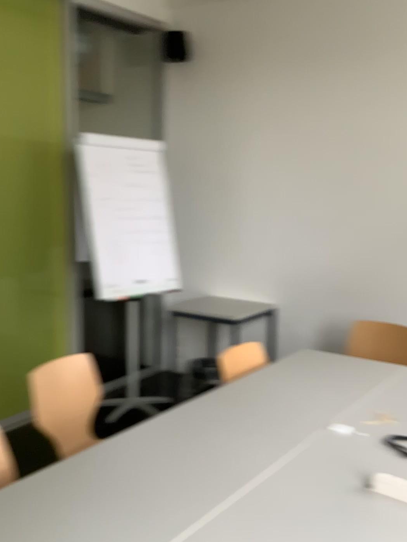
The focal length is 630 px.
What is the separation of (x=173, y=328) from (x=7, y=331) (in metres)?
1.16

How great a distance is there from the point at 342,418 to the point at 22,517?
1.30 metres

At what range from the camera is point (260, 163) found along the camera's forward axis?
487 cm

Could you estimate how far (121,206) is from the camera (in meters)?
4.09

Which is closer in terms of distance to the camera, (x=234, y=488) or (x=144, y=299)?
(x=234, y=488)

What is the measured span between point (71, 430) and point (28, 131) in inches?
84.5

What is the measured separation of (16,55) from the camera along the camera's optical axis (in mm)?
3952

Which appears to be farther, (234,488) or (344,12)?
(344,12)

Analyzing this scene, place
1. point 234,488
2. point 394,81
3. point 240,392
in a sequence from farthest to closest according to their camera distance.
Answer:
point 394,81, point 240,392, point 234,488

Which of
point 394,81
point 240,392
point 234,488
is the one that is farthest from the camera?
point 394,81

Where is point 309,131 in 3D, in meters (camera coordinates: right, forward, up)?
(0.78, 4.61, 1.03)

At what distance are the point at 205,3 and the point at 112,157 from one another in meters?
1.76

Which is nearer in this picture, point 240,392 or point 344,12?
point 240,392

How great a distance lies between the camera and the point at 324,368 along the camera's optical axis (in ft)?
10.4

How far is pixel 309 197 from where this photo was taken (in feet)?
15.3

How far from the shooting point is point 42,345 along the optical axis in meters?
4.36

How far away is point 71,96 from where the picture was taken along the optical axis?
4404 mm

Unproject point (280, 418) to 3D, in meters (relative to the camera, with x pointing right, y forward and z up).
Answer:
(0.30, 2.44, -0.58)

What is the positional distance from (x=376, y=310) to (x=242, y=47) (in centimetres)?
226

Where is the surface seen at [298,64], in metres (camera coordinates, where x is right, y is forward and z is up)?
(0.69, 4.60, 1.51)

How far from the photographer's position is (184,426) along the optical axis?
91.7 inches

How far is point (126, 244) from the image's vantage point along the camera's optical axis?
4107mm

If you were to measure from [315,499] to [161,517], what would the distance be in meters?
0.46
